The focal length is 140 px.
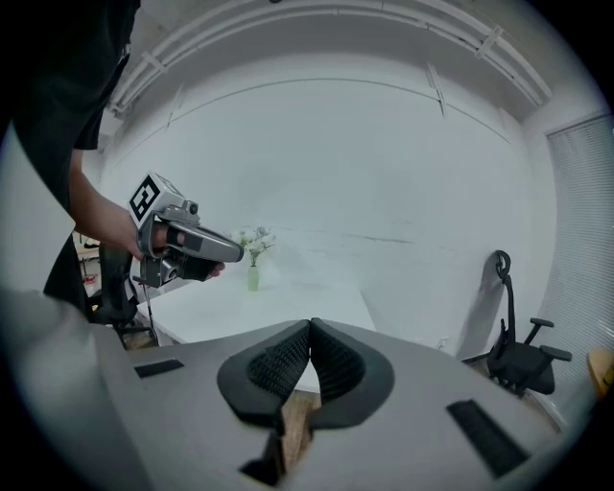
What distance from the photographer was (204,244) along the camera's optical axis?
0.16 meters

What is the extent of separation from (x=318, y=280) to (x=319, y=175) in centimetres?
64.1

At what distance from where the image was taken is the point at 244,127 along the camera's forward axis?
848 millimetres

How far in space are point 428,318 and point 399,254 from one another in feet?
1.89

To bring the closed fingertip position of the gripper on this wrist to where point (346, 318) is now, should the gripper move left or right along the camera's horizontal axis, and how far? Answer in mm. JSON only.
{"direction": "right", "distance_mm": 170}

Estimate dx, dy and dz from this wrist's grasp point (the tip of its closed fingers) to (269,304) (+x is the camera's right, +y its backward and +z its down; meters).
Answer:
(-0.174, -0.523, 0.216)

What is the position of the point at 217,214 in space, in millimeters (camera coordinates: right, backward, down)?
(-672, -959, -234)

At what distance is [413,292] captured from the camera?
80.6cm

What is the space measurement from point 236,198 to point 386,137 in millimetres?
1059

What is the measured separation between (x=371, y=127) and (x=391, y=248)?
2.549 ft

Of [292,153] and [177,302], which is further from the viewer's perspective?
[292,153]

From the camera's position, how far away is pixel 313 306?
25.58 inches

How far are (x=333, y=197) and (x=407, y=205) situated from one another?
1.475ft

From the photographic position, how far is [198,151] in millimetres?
939

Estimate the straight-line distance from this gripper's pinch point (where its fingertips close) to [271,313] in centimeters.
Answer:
53.5

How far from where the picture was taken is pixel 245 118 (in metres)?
0.84

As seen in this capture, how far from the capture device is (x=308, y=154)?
0.81 metres

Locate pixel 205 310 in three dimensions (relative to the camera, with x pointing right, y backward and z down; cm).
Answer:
(-42.7, -50.3, 26.8)

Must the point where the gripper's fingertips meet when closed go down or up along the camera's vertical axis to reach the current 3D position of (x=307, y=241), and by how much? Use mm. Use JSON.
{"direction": "up", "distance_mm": 82}

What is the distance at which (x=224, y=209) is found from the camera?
944 millimetres

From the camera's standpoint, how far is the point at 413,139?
687mm

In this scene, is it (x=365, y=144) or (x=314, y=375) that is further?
(x=365, y=144)

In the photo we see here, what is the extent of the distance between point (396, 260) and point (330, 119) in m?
0.98

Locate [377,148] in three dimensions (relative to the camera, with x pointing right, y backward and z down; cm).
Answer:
(41.9, -73.7, -59.5)

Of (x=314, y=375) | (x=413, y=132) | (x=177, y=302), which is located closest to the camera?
(x=314, y=375)

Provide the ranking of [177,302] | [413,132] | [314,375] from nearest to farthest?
1. [314,375]
2. [177,302]
3. [413,132]

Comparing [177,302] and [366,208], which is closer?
[177,302]
